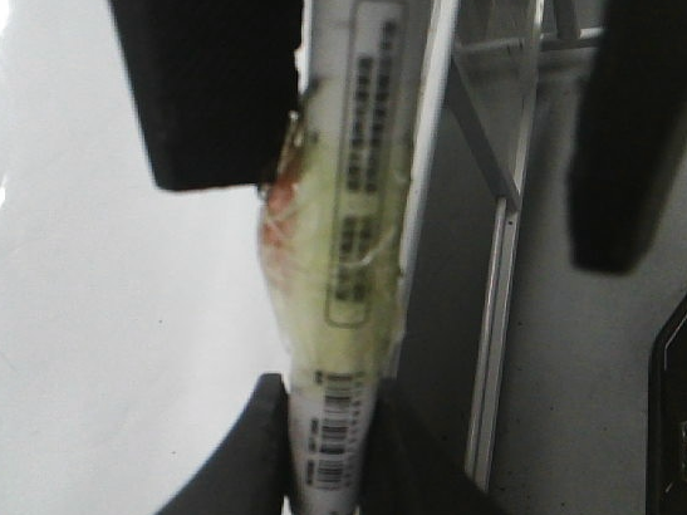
[request] How much distance separates the camera from the spot at pixel column 617, row 433? Answer in a sentence.
[reply] The camera is 933mm from the spot at pixel column 617, row 433.
[request] How far from the camera would you say the spot at pixel column 351, row 337 is? Answer in a sentence.
[reply] That's 79mm.
[request] Does the spot at pixel column 570, row 303 sit beyond the 640mm mark from the camera? (yes/no)
[reply] yes
[request] How far away does the spot at pixel column 351, row 130 sit from the point where this was shot? Answer in a sentence.
[reply] I'd estimate 65mm.
[request] What's the 3D distance the spot at pixel column 570, row 303 to the spot at pixel column 617, row 433? Tell me briefly.
[reply] Somewhere around 210mm.
[request] Which sits further from the lens, the spot at pixel column 186, row 376 or the spot at pixel column 441, row 91? Tell me briefly.
[reply] Farther: the spot at pixel column 441, row 91
[request] Please determine how far apart the spot at pixel column 441, row 91 and the spot at pixel column 351, row 337 are. Answer in a sentence.
[reply] My estimate is 227mm.
[request] What's the distance to the spot at pixel column 157, row 421 from the camera position? Tell me briefly.
[reply] 216mm.
